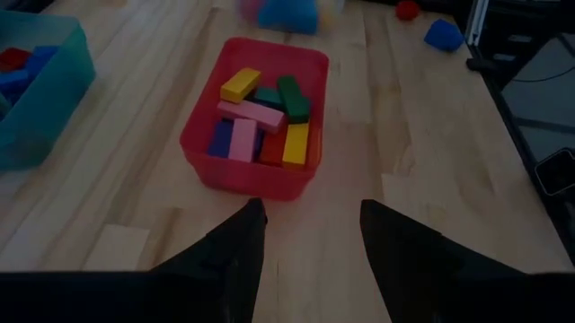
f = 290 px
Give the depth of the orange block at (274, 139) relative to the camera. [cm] 33.3
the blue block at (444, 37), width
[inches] 2.3
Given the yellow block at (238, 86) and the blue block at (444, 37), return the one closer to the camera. yellow block
